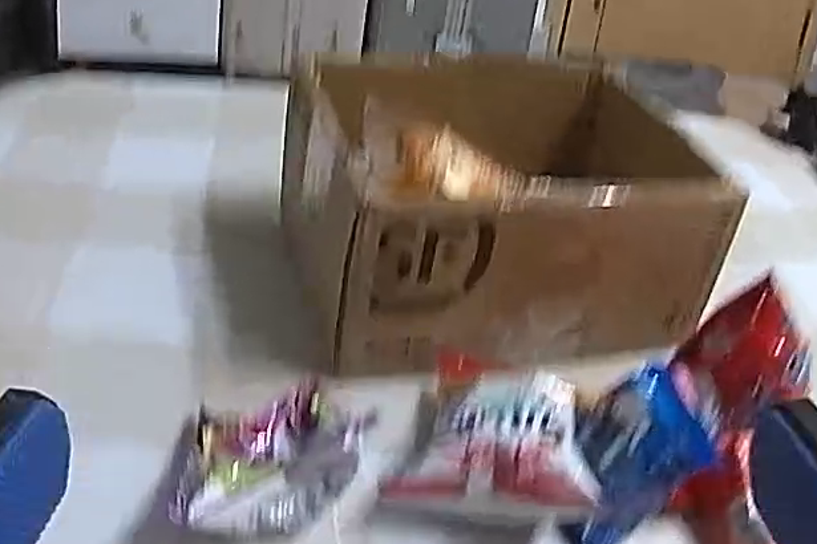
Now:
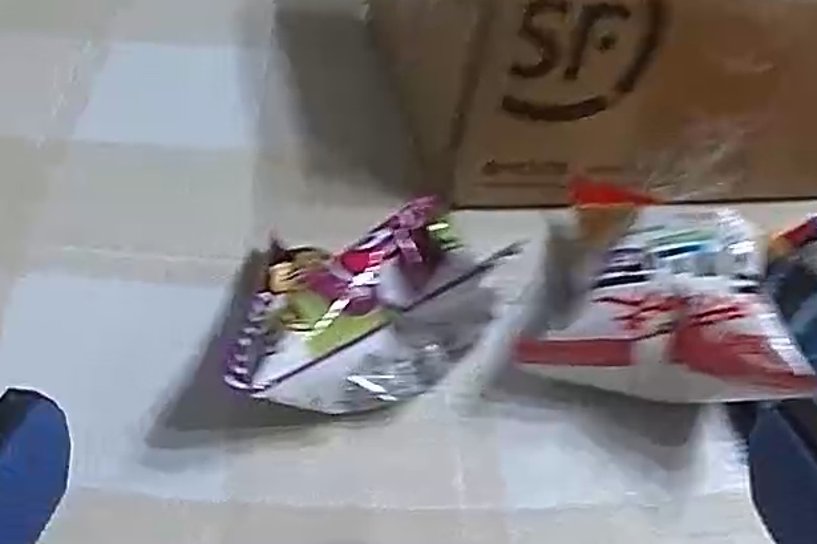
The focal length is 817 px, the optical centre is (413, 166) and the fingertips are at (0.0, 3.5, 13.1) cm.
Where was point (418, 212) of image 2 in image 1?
[302, 390]
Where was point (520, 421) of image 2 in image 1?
[390, 537]
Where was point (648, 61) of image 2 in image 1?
[485, 266]
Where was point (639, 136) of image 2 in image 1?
[487, 316]
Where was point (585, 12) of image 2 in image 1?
[429, 235]
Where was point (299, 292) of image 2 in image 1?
[219, 450]
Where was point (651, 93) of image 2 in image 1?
[492, 287]
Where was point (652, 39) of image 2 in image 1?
[485, 250]
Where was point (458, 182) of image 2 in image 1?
[344, 358]
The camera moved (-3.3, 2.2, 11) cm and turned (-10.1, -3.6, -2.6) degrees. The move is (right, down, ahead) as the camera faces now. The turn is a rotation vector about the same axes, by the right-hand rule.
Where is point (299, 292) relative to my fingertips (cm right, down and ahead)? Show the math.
Match in image 1: (219, 450)
Lens distortion: too large to triangulate
Depth ≈ 28.2 cm
Right of the camera = (x − centre x) × depth ÷ focal length = (299 − 413) × 28.2 ÷ 817 = -3.9 cm
Down from the camera = (y − centre y) × depth ÷ focal length = (292 − 166) × 28.2 ÷ 817 = 4.3 cm
Offset = (right, down, depth) − fingertips = (-3.9, 4.3, 28.2) − (0.0, 3.5, 13.1) = (-3.9, 0.8, 15.1) cm
Would closing now pinch that exact spot? no
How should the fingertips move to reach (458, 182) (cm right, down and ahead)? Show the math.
Match in image 1: (344, 358)
Lens distortion: small
Without the rotation = (344, 358) rotated by (10.1, 3.6, 2.6) degrees = (392, 208)
Parallax in x = 392 − 458 = -66 px
Pixels from centre = 392 − 413 = -21 px
Depth = (focal length × move right − pixels from centre × move ahead) ÷ parallax = (817 × (-3.3) − (-21) × 11) ÷ (-66) = (-2696.1 − (-231)) ÷ (-66) = -2465.1 ÷ (-66) = 37.4 cm
Right of the camera = (x − centre x) × depth ÷ focal length = (458 − 413) × 37.4 ÷ 817 = 2.1 cm
Down from the camera = (y − centre y) × depth ÷ focal length = (182 − 166) × 37.4 ÷ 817 = 0.7 cm
Offset = (right, down, depth) − fingertips = (2.1, 0.7, 37.4) − (0.0, 3.5, 13.1) = (2.1, -2.8, 24.3) cm
Would closing now pinch that exact spot? no
